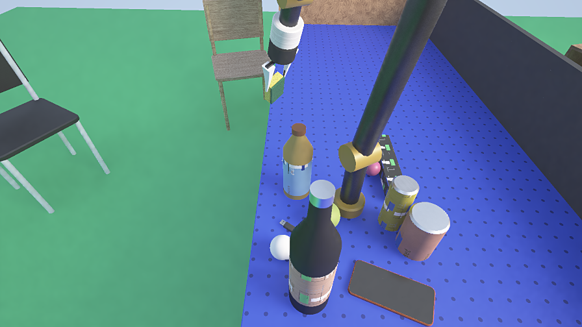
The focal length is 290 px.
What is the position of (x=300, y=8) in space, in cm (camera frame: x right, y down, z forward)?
(2.0, -33.2, 62.0)

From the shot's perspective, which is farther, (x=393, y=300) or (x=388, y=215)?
(x=388, y=215)

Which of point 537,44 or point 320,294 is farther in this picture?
point 537,44

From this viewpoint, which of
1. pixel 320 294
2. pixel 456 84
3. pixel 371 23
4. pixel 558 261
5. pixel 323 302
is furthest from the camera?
pixel 371 23

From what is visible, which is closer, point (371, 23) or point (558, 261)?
point (558, 261)

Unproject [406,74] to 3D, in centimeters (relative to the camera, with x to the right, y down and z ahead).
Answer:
(16.2, -12.5, 40.5)

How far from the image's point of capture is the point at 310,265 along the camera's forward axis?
39.2 cm

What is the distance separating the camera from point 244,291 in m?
1.417

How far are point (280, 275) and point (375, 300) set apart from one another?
182mm

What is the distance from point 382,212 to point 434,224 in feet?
0.394

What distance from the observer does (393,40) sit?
0.384m

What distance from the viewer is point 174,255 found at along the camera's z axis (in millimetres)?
1548

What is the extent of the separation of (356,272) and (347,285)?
3.1cm

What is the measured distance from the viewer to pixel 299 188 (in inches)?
26.80

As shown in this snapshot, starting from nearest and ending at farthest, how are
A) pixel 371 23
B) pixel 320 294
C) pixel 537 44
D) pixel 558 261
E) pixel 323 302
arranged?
pixel 320 294 → pixel 323 302 → pixel 558 261 → pixel 537 44 → pixel 371 23

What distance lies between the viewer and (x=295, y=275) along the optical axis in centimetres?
43.8

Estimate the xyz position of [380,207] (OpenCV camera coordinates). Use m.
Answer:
(0.215, 0.106, 0.697)

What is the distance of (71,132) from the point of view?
230.1cm

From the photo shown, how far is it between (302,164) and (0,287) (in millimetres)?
1759

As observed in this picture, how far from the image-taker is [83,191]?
1861mm

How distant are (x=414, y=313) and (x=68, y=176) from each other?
2.250 metres

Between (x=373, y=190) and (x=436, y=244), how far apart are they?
21.1 cm

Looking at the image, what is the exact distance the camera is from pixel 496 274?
22.78 inches
